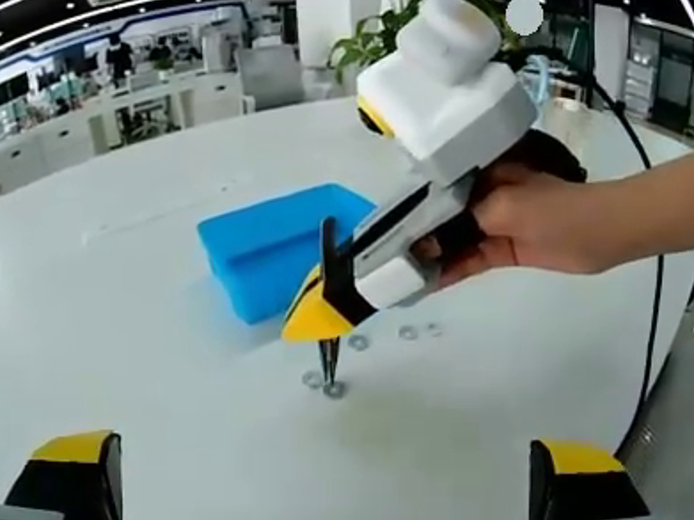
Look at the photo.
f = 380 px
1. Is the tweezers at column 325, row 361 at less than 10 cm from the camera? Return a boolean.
false
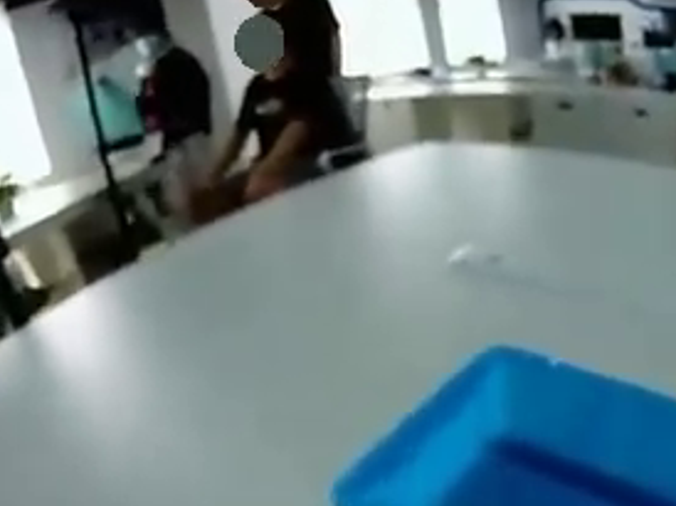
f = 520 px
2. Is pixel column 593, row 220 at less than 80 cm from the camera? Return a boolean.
true
